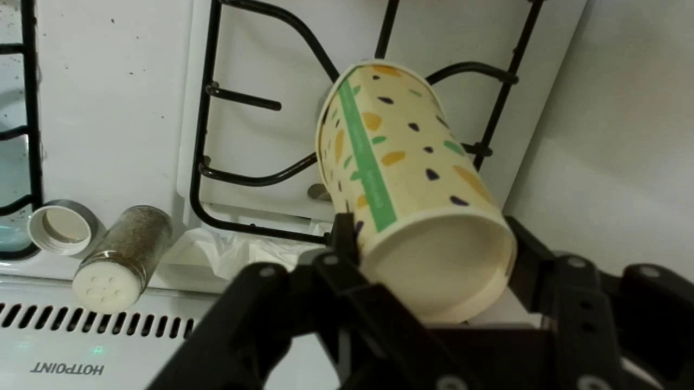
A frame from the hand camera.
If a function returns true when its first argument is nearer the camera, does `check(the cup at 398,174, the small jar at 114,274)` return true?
yes

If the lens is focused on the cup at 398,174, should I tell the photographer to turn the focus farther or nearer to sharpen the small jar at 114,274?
farther

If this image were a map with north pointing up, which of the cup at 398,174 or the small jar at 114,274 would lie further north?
the cup

